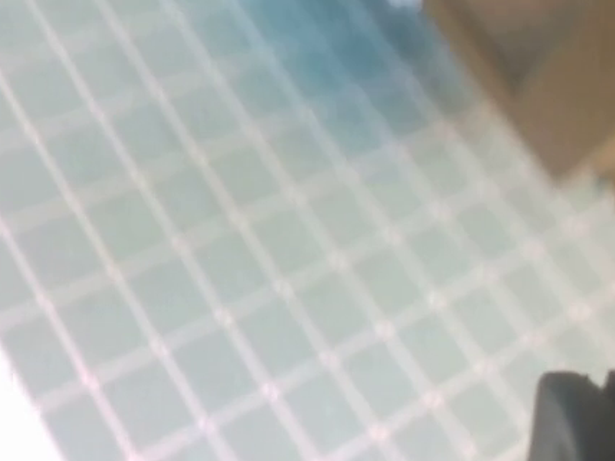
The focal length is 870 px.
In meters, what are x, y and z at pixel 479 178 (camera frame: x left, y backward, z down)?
(-0.105, -0.542, -0.032)

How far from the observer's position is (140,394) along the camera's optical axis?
41.6 cm

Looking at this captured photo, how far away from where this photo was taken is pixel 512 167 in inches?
21.81

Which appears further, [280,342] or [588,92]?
[280,342]

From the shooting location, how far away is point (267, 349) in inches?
17.62

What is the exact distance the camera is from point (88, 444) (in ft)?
1.305

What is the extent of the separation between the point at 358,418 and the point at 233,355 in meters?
0.072

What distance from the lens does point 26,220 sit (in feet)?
1.441

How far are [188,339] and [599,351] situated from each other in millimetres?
241

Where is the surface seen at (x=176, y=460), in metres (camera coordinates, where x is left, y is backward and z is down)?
(0.063, -0.407, 0.110)

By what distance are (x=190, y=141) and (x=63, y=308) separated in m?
0.124

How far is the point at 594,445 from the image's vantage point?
0.304 ft

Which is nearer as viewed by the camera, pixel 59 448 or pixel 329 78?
pixel 59 448

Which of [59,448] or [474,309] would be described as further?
[474,309]

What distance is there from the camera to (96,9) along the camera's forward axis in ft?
1.680

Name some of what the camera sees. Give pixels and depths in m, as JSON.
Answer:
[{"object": "shoe box", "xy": [566, 43], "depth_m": 0.359}]

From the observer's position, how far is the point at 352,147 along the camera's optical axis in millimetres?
524

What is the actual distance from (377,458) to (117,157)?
21.2cm
